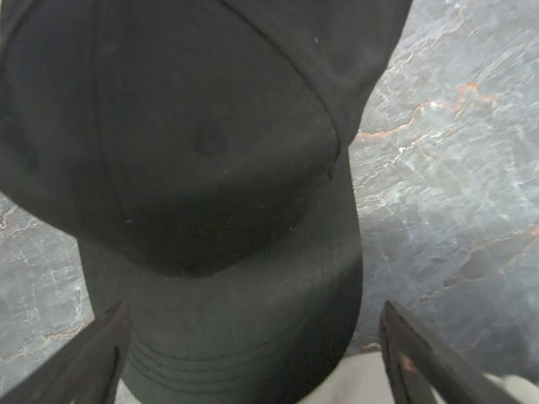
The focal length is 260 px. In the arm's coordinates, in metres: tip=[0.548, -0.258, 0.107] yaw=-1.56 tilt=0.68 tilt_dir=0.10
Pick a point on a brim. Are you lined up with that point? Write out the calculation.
Brim: pixel (242, 334)
Going straight down, the gripper lands at: (255, 284)
Gap right in the image ≈ -0.008 m
Gap up in the image ≈ -0.025 m
Image right, in the arm's axes = (cos(yaw), sin(yaw)) = (cos(-1.56), sin(-1.56)) = (0.011, -1.000)
Image up, in the arm's axes = (-sin(yaw), cos(yaw)) = (1.000, 0.011)
Move = gap right * image right + gap up * image up = -0.008 * (0.011, -1.000) + (-0.025) * (1.000, 0.011) = (-0.025, 0.008) m
New position = tip + move = (0.548, -0.258) + (-0.025, 0.008) = (0.523, -0.250) m
Length of the move = sqrt((-0.025)^2 + 0.008^2) = 0.026 m
Lined up (within 0.02 m)? 0.026 >= 0.02, so no
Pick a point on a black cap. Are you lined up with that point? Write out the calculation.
Black cap: pixel (188, 66)
Going straight down, the gripper lands at: (255, 284)
Gap right in the image ≈ -0.016 m
Gap up in the image ≈ 0.075 m
Image right, in the arm's axes = (cos(yaw), sin(yaw)) = (cos(-1.56), sin(-1.56)) = (0.011, -1.000)
Image up, in the arm's axes = (-sin(yaw), cos(yaw)) = (1.000, 0.011)
Move = gap right * image right + gap up * image up = -0.016 * (0.011, -1.000) + 0.075 * (1.000, 0.011) = (0.075, 0.017) m
New position = tip + move = (0.548, -0.258) + (0.075, 0.017) = (0.623, -0.241) m
Length of the move = sqrt(0.075^2 + 0.017^2) = 0.077 m
Lined up (within 0.02 m)? 0.077 >= 0.02, so no
